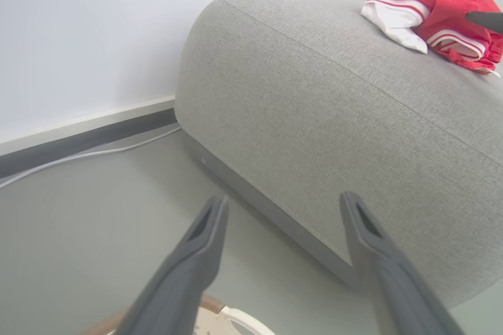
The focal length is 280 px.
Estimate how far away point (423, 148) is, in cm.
29.2
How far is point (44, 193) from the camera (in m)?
0.431
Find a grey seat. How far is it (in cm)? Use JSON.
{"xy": [351, 111], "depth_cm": 31.5}
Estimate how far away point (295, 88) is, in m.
0.337
